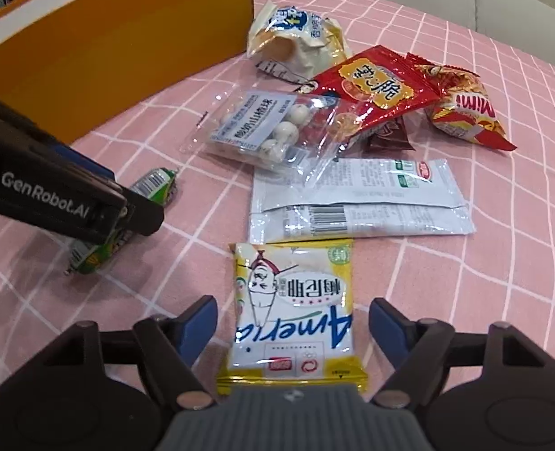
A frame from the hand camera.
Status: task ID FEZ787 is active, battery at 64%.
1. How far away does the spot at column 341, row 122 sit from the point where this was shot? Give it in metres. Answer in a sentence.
As far as I can tell, the spot at column 341, row 122 is 0.206 m from the camera.
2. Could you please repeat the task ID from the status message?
The task ID is FEZ787.
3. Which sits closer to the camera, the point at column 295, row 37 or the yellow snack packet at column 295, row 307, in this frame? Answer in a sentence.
Checking the point at column 295, row 37 against the yellow snack packet at column 295, row 307, the one with less depth is the yellow snack packet.
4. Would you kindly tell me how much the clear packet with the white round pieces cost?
Sorry, the photo can't show its price.
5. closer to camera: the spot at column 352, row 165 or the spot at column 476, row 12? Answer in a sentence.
Between the spot at column 352, row 165 and the spot at column 476, row 12, the one more in the foreground is the spot at column 352, row 165.
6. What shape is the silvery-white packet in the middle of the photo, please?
A long rectangle
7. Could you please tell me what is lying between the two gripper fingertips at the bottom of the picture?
It is a small packaged item in a yellow, white and blue wrapper.
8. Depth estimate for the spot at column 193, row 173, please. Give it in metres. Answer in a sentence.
As far as I can tell, the spot at column 193, row 173 is 0.220 m from the camera.
